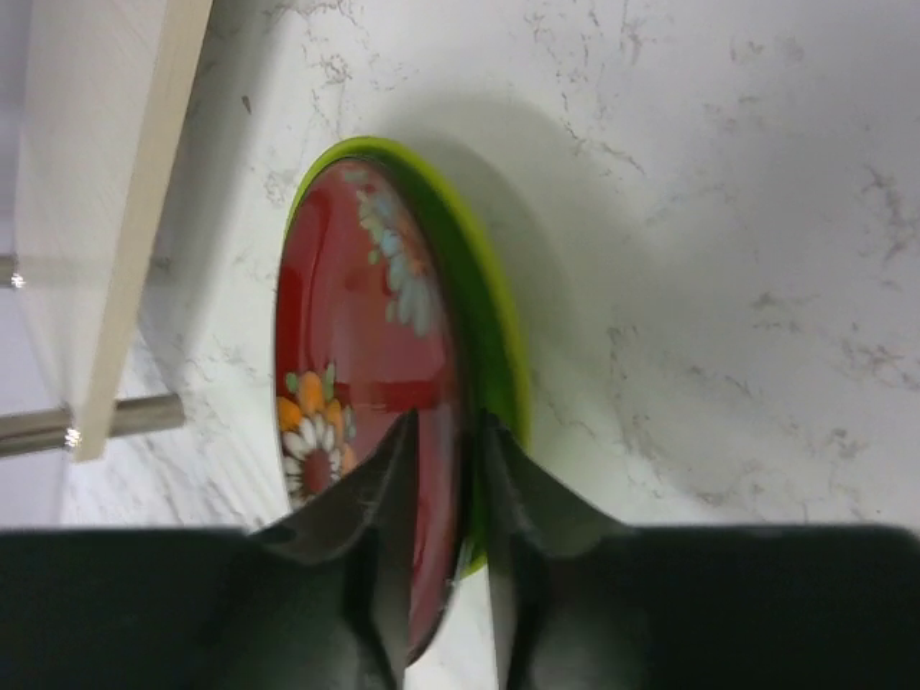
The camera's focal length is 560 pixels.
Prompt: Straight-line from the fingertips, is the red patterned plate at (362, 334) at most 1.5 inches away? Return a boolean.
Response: false

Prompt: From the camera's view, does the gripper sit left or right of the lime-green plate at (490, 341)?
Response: left

